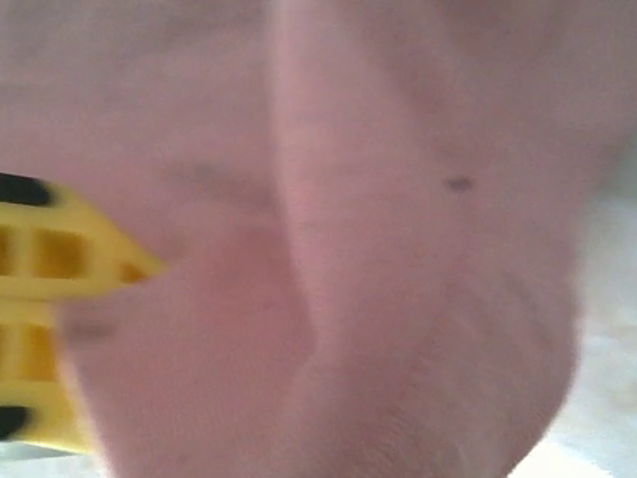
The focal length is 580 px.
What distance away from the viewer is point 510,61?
14.7 cm

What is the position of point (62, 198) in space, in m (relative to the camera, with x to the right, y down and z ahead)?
(-0.052, -0.008, 0.116)

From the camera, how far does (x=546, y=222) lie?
0.463 ft

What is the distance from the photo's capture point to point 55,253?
11.4cm

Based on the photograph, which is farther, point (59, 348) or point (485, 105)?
point (485, 105)

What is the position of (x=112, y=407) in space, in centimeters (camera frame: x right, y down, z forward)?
(-3.2, 2.6, 8.8)

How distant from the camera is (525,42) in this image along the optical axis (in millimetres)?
145

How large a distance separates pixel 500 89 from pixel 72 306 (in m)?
0.111

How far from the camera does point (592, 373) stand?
0.486 ft

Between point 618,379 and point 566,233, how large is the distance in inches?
1.55

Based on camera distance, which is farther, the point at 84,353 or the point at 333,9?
the point at 333,9

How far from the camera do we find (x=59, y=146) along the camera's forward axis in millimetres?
229

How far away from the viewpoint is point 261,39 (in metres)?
0.179

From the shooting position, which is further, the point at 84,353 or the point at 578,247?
the point at 578,247

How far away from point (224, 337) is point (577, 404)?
101mm

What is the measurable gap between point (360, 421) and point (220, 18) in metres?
0.149

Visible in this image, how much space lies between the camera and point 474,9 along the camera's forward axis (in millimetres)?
148
